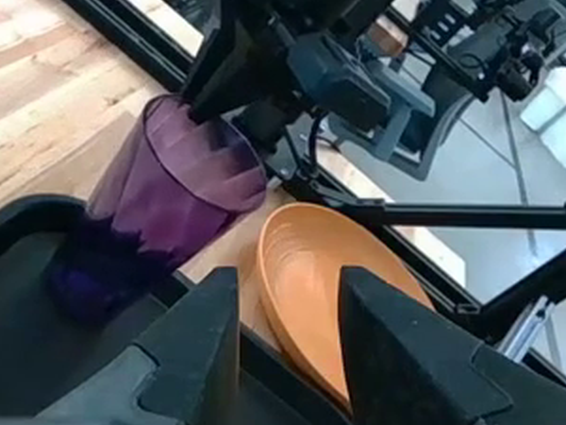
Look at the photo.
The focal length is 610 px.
Estimate the distance between the camera and pixel x=216, y=131. (in m)
Answer: 0.387 m, roughly.
Estimate the distance between the camera and pixel x=40, y=312. (in m)
Answer: 0.411 m, roughly.
Estimate the distance between the camera and pixel x=172, y=208. (in m)
Answer: 0.339 m, roughly.
Estimate the distance between the camera and pixel x=265, y=61. (in m)
Answer: 0.343 m, roughly.
Estimate the distance between the camera and pixel x=442, y=424. (in m)
Answer: 0.068 m, roughly.
Estimate the distance between the camera and pixel x=342, y=191. (in m)
Answer: 0.758 m, roughly.
In this picture, how far from the camera is pixel x=223, y=85 (m)?
Answer: It's 0.355 m away.
